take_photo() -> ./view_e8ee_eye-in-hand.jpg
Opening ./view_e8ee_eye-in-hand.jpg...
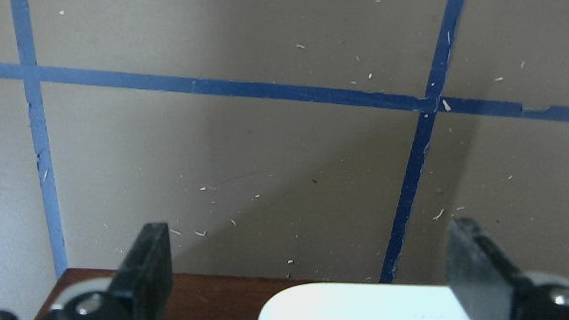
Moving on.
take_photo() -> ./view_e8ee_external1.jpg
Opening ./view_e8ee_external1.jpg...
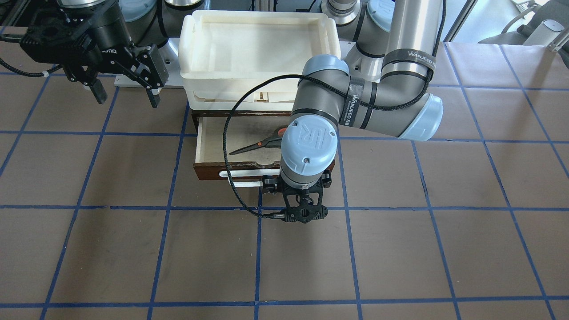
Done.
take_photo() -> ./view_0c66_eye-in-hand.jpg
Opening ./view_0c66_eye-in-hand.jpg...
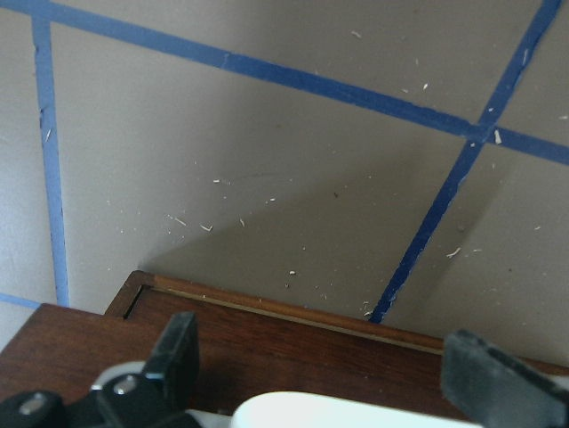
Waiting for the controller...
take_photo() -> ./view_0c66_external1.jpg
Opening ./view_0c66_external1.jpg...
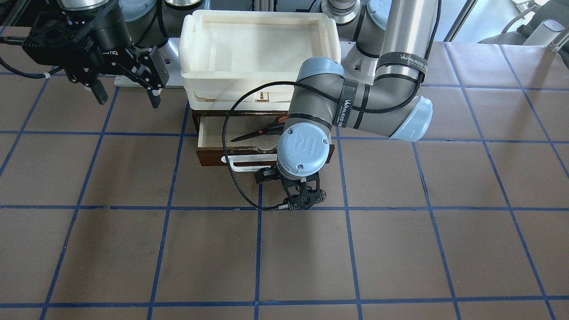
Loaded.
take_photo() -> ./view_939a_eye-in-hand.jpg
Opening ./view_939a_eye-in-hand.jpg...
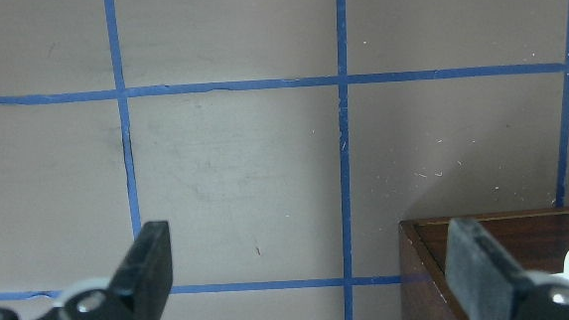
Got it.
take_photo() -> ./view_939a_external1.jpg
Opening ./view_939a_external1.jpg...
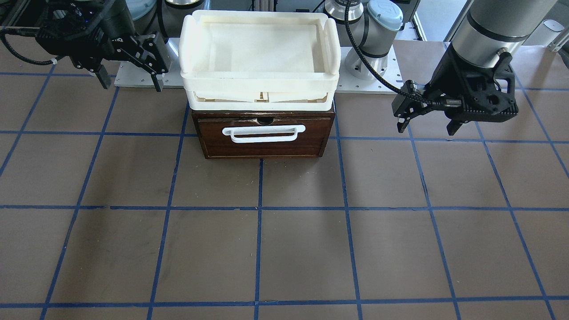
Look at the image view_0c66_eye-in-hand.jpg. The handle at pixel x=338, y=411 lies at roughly 7.3 inches from the camera.
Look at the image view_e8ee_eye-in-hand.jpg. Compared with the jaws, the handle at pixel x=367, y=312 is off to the right.
